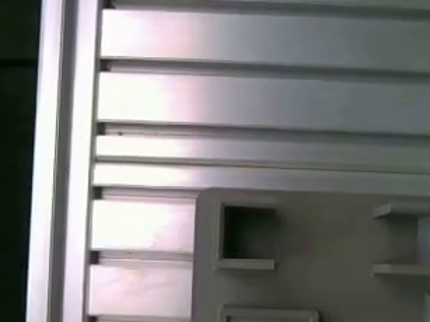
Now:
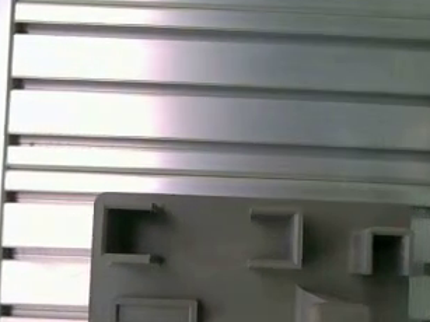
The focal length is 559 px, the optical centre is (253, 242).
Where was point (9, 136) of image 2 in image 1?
[97, 124]
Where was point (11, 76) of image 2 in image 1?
[100, 56]
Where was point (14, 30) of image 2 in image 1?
[102, 4]
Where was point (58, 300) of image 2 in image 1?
[152, 310]
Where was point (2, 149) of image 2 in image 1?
[89, 138]
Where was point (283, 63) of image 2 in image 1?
[408, 43]
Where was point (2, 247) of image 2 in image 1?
[89, 250]
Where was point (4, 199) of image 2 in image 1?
[92, 195]
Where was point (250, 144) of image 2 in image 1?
[371, 135]
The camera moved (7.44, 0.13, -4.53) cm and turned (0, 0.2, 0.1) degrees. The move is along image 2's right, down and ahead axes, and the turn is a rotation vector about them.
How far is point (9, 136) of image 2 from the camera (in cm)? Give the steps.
In image 1: (97, 124)
Lens distortion: small
Corrected for the turn = (97, 124) rotated by (0, -0.2, -0.1) degrees = (95, 124)
Shift in x = 95 - 9 = 86 px
Pixels from centre = 95 - 253 = -158 px
Depth = (focal length * move right - pixels from centre * move ahead) / shift = (559 * 7.44 - (-158) * (-4.53)) / 86 = (4158.96 - 715.74) / 86 = 3443.22 / 86 = 40.0 cm
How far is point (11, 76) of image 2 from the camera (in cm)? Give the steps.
In image 1: (100, 56)
Lens distortion: small
Corrected for the turn = (100, 56) rotated by (0, -0.2, -0.1) degrees = (98, 56)
Shift in x = 98 - 11 = 87 px
Pixels from centre = 98 - 253 = -155 px
Depth = (focal length * move right - pixels from centre * move ahead) / shift = (559 * 7.44 - (-155) * (-4.53)) / 87 = (4158.96 - 702.15) / 87 = 3456.81 / 87 = 39.7 cm
